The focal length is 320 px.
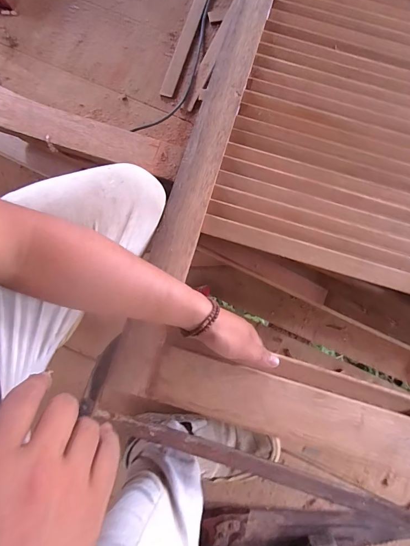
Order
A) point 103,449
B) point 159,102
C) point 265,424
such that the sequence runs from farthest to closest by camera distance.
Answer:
point 159,102, point 265,424, point 103,449

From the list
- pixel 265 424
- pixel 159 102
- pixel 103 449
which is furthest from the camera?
pixel 159 102

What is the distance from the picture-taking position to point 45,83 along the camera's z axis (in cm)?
67.5

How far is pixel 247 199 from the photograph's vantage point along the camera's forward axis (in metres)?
0.487

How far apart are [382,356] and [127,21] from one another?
918mm

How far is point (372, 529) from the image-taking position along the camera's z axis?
676 mm

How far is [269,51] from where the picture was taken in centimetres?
48.5

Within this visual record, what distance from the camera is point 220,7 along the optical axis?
63.8 centimetres

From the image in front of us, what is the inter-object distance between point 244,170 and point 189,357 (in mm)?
291

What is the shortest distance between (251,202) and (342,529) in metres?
0.621

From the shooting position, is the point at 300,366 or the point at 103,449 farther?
the point at 300,366

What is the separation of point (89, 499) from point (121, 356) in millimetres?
261

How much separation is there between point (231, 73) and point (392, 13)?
35.4 centimetres

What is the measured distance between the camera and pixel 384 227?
0.482 m

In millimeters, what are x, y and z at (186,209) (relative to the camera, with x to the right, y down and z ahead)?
(-27, -103, 473)

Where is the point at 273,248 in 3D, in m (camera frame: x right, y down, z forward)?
(0.110, -0.046, 0.490)

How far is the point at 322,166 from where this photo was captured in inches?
19.17

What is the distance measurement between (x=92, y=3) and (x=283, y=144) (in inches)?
24.53

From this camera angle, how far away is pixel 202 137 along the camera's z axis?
471mm

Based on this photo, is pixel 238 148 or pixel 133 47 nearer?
pixel 238 148

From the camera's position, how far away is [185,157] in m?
0.476

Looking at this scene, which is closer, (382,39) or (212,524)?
(382,39)

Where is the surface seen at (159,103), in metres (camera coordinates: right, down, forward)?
(-0.103, -0.392, 0.664)
